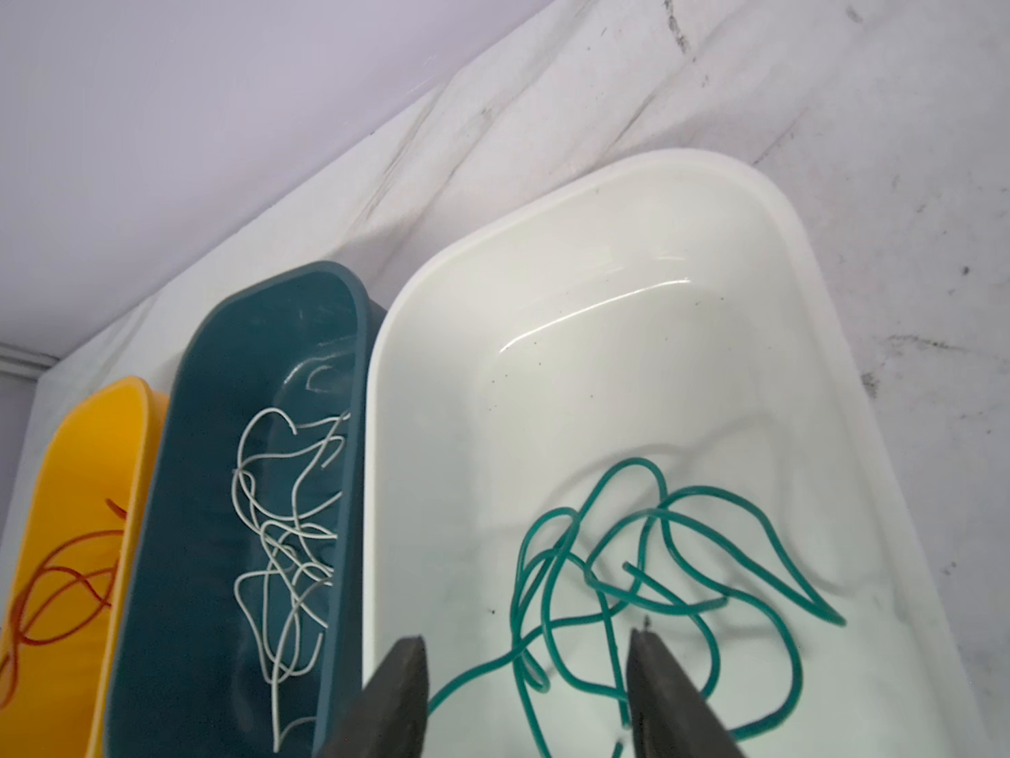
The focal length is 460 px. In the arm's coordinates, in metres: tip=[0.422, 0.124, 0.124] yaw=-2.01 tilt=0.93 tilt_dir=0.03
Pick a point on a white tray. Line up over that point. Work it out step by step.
White tray: at (583, 234)
Going straight down, the gripper lands at: (651, 613)
Gap right in the picture ≈ -0.002 m
Gap up in the picture ≈ 0.133 m
Picture right, in the arm's axes = (cos(yaw), sin(yaw)) = (cos(-2.01), sin(-2.01)) = (-0.425, -0.905)
Picture up, in the arm's axes = (-sin(yaw), cos(yaw)) = (0.905, -0.425)
Move = gap right * picture right + gap up * picture up = -0.002 * (-0.425, -0.905) + 0.133 * (0.905, -0.425) = (0.121, -0.055) m
Target = tip + move = (0.422, 0.124) + (0.121, -0.055) = (0.543, 0.069) m
Distance to move = sqrt(0.121^2 + (-0.055)^2) = 0.133 m
Lined up before moving (within 0.02 m)? 0.133 >= 0.02, so no
